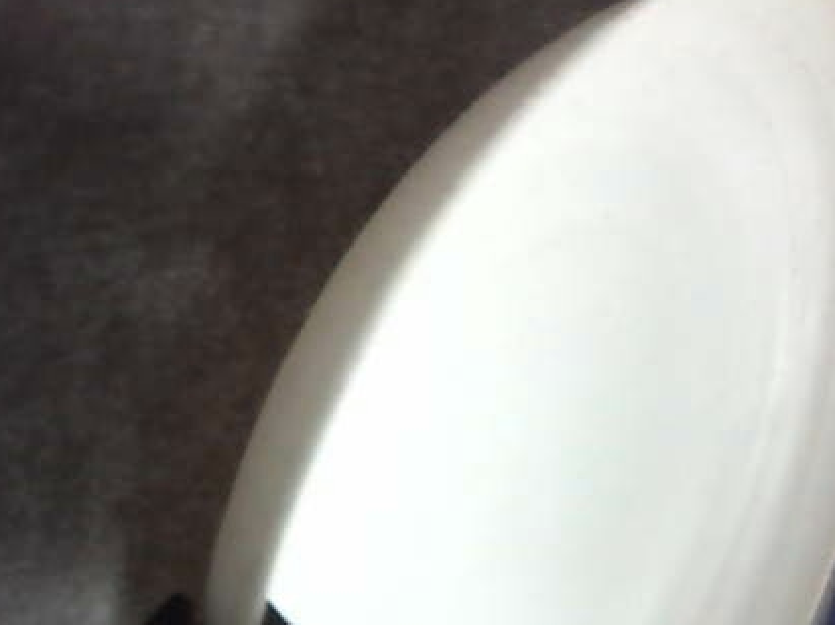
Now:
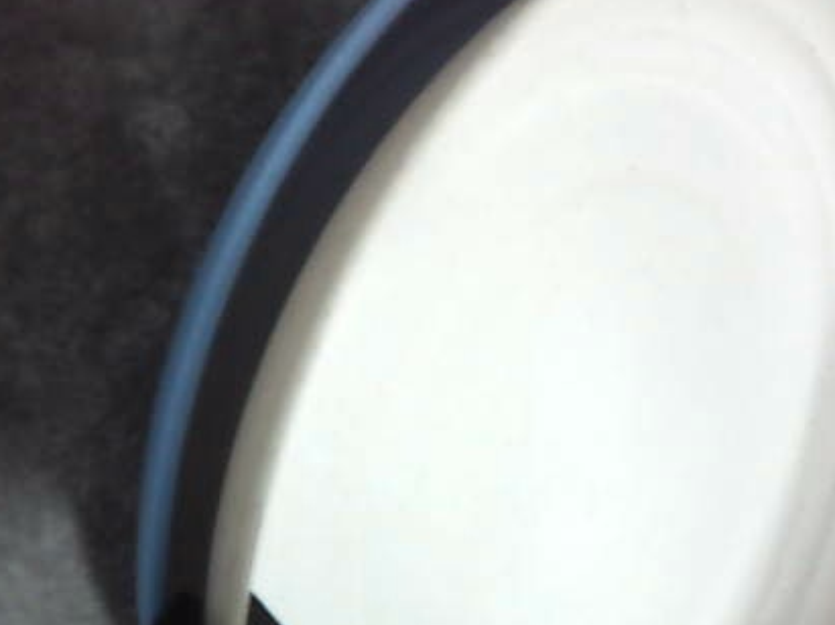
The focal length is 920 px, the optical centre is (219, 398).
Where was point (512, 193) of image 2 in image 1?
out of view
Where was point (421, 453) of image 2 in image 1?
out of view
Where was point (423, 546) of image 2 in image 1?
out of view
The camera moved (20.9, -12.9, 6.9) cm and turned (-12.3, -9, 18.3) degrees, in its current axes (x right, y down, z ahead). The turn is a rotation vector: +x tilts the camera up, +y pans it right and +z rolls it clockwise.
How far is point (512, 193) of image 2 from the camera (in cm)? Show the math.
Same point in image 1: out of view, so can't triangulate
Estimated depth: about 15.1 cm
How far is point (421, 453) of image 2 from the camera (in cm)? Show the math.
Same point in image 1: out of view, so can't triangulate
Estimated depth: about 15.9 cm
